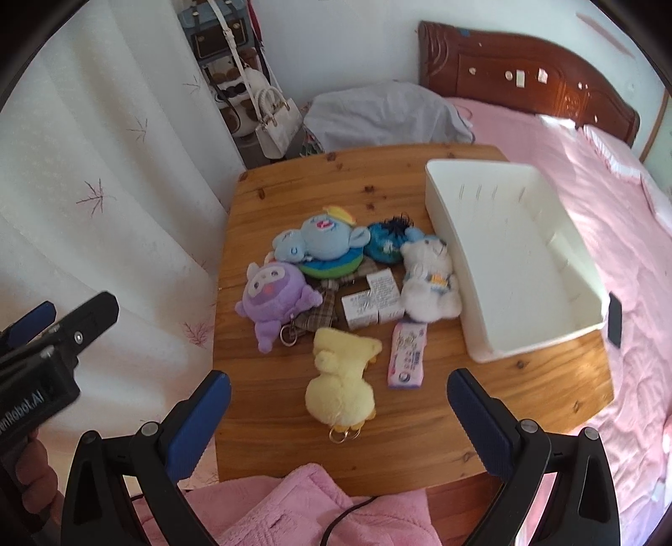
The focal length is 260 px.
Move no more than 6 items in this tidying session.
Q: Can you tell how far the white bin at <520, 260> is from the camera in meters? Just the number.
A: 0.352
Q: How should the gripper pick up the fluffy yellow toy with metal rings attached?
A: Gently, around its soft body
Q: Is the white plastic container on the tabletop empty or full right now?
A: Empty
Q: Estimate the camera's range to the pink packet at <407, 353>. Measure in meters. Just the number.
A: 0.293
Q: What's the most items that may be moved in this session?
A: 6 items
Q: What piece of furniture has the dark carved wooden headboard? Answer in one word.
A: Bed
